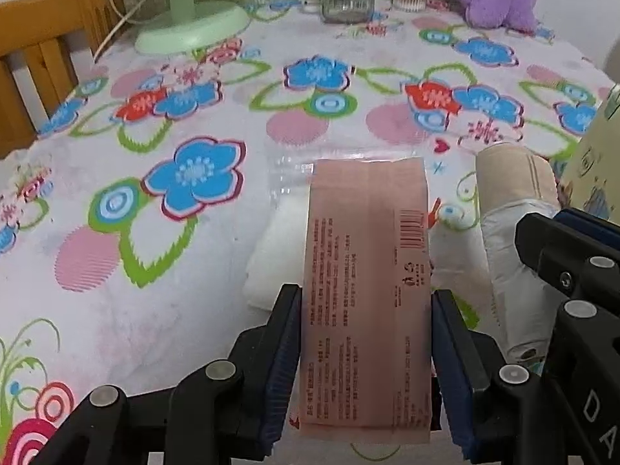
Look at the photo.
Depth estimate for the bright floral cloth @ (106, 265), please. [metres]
0.217
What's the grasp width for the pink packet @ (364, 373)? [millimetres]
36
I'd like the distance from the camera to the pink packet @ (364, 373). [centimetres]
10.4
